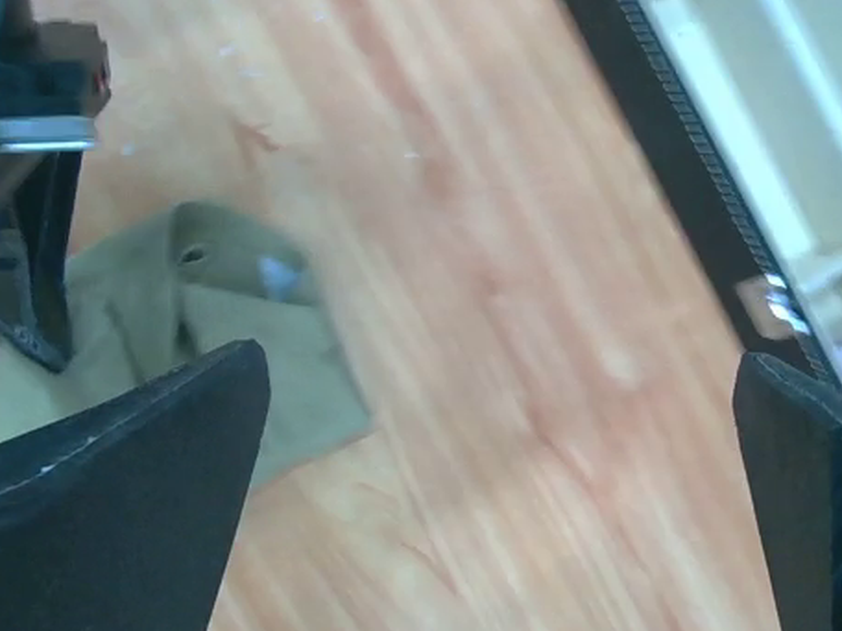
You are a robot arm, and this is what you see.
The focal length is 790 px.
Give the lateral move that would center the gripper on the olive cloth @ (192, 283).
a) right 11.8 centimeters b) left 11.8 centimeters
b

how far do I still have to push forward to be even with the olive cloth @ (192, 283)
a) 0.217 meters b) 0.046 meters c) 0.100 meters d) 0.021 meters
c

